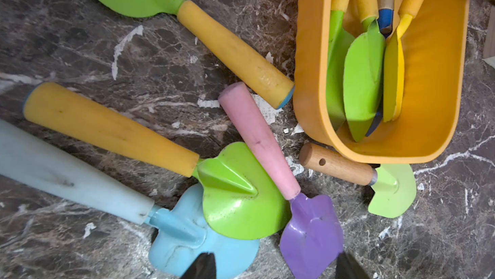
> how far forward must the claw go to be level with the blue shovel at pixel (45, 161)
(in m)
About 0.053 meters
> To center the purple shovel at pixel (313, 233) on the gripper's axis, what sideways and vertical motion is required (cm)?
Right 3.6 centimeters and down 8.4 centimeters
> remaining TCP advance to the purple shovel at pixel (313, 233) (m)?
About 0.089 meters
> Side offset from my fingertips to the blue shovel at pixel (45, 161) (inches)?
Left 5.4 inches
